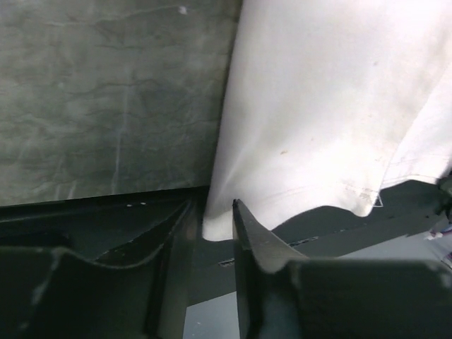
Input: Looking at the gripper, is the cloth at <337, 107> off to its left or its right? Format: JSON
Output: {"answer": "right"}
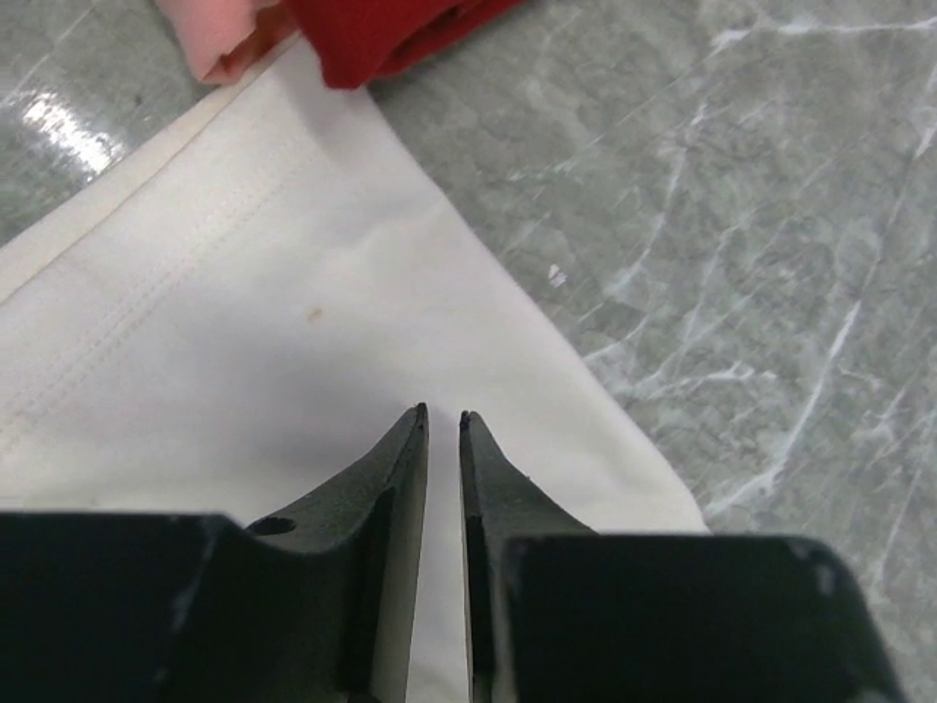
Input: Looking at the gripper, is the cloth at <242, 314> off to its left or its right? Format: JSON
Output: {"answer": "left"}
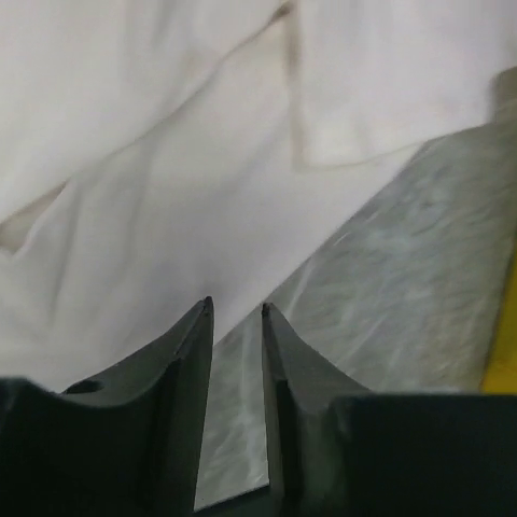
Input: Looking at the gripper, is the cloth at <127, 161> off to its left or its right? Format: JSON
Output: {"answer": "left"}
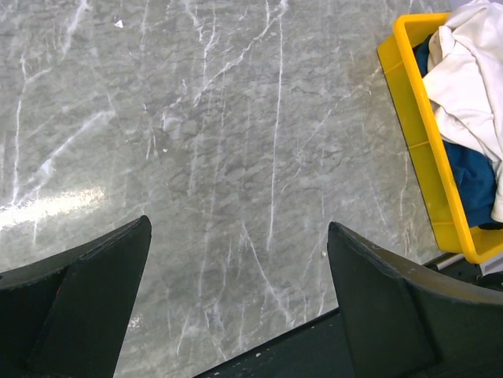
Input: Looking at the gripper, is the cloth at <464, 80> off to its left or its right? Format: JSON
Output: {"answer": "right"}
